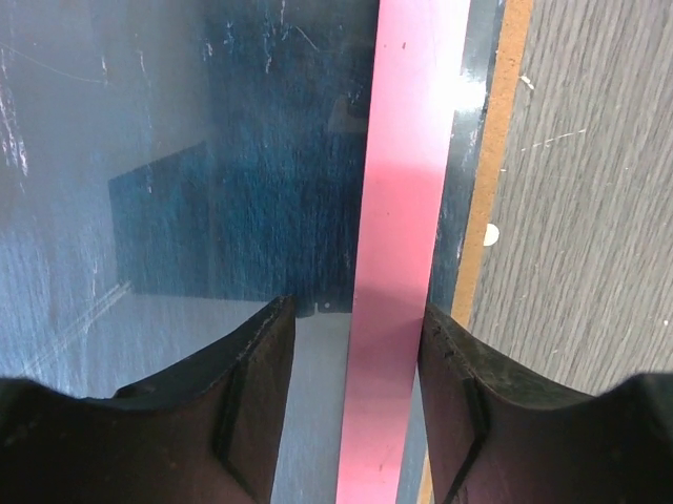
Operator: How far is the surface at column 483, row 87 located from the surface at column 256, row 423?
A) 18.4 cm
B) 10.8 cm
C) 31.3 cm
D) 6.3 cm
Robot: B
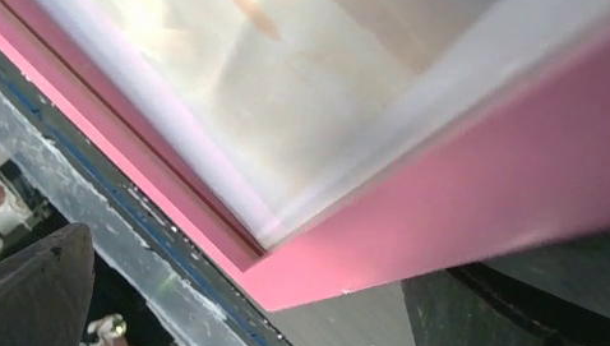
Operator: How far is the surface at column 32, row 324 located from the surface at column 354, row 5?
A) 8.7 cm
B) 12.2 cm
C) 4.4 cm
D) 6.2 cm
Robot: A
